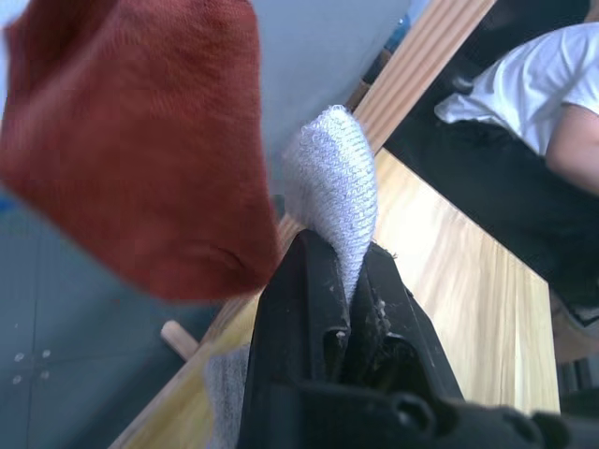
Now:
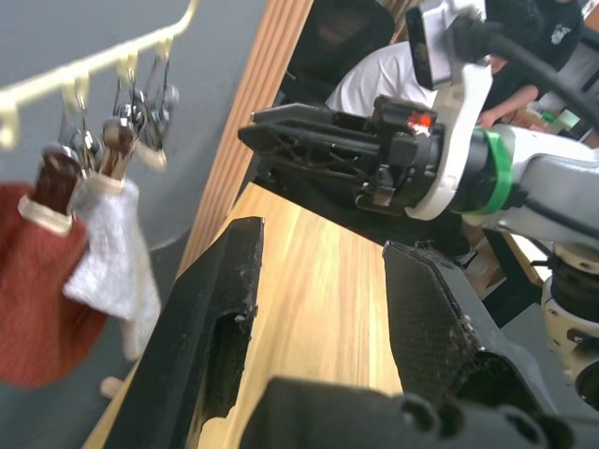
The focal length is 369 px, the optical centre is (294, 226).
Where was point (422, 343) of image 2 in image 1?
on the gripper
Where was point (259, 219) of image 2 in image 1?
moved
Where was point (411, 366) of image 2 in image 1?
on the gripper
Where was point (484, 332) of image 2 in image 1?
on the gripper
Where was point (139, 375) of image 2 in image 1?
on the gripper
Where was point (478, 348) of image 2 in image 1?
on the gripper
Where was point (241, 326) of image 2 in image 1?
on the gripper
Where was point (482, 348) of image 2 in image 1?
on the gripper
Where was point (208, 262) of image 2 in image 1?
on the gripper
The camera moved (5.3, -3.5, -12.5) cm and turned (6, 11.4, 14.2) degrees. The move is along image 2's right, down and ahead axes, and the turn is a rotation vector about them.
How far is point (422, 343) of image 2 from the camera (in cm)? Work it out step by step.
Same point in image 1: it moves with the camera, so can't triangulate
Depth ~ 7.7 cm
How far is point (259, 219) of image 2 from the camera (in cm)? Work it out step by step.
Same point in image 1: it moved, so can't triangulate
Depth ~ 9.3 cm
